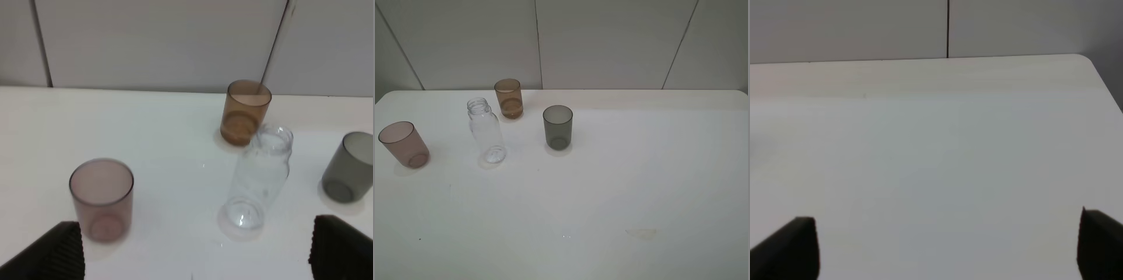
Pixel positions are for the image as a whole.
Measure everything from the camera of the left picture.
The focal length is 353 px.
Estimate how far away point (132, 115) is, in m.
0.630
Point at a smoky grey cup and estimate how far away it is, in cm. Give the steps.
Position in the image: (348, 167)
Endpoints: (347, 133), (347, 203)
Apparent span = 203 - 133 = 70 px
True span ≈ 9.9 cm
Depth = focal length · true span / apparent span = 353 · 9.9 / 70 = 49.9 cm
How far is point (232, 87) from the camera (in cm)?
57.2
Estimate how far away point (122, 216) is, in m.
0.407
